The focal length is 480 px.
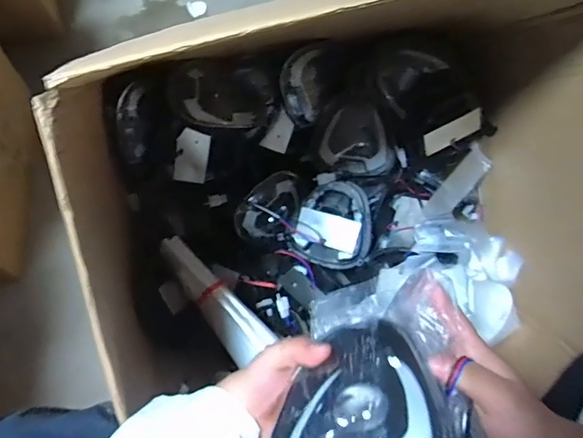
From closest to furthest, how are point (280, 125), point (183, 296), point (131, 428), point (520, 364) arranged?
point (131, 428), point (520, 364), point (183, 296), point (280, 125)

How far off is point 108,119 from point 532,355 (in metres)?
0.658

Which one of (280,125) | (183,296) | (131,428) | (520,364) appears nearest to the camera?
(131,428)

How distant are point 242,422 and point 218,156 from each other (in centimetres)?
51.7

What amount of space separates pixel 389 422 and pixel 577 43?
528mm

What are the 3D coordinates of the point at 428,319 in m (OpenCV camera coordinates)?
(0.100, 0.073, 0.349)

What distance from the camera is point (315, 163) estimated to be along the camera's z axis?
0.808m

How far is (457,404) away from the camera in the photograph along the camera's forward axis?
31.2 cm

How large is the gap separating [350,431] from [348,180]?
487 millimetres

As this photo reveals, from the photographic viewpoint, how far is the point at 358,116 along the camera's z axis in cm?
81.2

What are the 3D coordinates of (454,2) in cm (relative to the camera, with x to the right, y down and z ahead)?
(24.3, -32.3, 71.3)

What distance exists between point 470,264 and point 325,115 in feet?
1.149

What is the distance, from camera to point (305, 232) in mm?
761

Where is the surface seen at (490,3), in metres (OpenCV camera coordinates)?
(0.280, -0.303, 0.673)

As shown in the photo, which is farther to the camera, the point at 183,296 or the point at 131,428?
the point at 183,296

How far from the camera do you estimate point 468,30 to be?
2.364ft

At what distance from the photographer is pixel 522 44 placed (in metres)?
0.671

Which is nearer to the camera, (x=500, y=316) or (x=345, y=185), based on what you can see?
(x=500, y=316)

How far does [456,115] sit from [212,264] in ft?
1.509

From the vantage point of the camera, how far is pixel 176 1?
1273mm

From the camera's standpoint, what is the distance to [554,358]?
1.821 feet

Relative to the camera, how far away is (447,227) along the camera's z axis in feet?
2.334
